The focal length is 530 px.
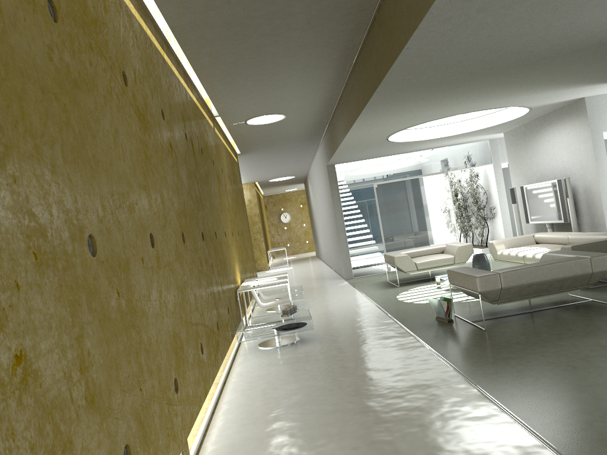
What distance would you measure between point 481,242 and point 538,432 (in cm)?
1156

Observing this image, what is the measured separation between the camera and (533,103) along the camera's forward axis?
832 cm

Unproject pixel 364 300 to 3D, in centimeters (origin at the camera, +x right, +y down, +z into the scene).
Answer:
(101, 122, 875)

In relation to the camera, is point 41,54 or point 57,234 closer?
point 57,234

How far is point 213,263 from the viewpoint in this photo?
18.3 ft

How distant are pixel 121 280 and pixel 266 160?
1188 centimetres

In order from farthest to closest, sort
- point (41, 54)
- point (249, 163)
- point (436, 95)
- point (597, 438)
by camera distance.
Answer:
point (249, 163) > point (436, 95) > point (597, 438) > point (41, 54)

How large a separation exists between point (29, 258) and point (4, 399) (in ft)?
1.47

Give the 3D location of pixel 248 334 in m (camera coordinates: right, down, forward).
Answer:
(-0.68, 1.32, 6.48)

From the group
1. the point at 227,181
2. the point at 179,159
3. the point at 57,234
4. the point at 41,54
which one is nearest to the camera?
the point at 57,234

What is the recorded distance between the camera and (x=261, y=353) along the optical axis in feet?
20.1

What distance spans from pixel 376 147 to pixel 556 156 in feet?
10.8

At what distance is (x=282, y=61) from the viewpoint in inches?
238

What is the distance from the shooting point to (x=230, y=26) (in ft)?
15.8

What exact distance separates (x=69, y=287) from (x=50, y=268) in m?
0.15

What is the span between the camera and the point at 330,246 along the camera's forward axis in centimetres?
1496

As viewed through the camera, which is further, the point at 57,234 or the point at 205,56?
the point at 205,56

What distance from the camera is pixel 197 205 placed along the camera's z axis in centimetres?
521

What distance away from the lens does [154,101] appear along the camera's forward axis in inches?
156

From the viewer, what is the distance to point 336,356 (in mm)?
5441

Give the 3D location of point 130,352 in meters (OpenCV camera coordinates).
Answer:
(-0.81, 0.59, 2.46)

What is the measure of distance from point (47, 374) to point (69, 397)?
17 cm

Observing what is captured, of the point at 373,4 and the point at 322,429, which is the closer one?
the point at 322,429
